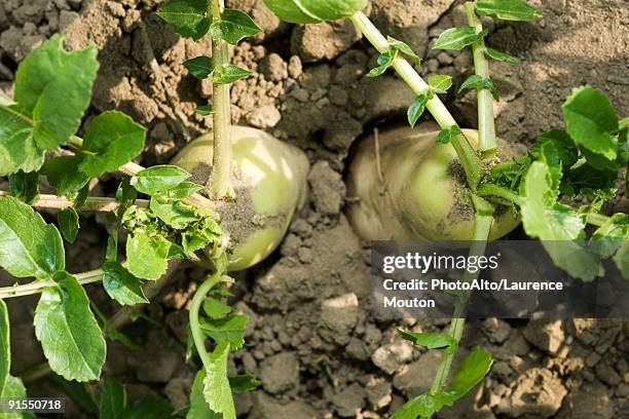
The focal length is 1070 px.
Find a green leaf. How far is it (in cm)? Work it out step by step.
Position in the image: (56, 90)
Edges: (44, 149), (62, 37)
Apparent size = sqrt((62 - 44)^2 + (149 - 37)^2) = 113 px
Real size: about 4.4 cm
Distance = focal length * real size / apparent size = 1070 * 4.4 / 113 = 41.7 cm
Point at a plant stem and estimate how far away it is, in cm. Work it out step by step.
Position in the image: (432, 104)
Edges: (360, 11), (481, 178)
Apparent size = sqrt((481 - 360)^2 + (178 - 11)^2) = 206 px
Real size: about 9.6 cm
Distance = focal length * real size / apparent size = 1070 * 9.6 / 206 = 49.9 cm
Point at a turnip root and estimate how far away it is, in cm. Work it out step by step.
Position in the image: (415, 190)
Edges: (349, 174), (518, 219)
Apparent size = sqrt((518 - 349)^2 + (219 - 174)^2) = 175 px
Real size: about 9.0 cm
Distance = focal length * real size / apparent size = 1070 * 9.0 / 175 = 55.0 cm
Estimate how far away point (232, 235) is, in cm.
54.0
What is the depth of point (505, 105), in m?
0.57
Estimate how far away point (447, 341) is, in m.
0.50
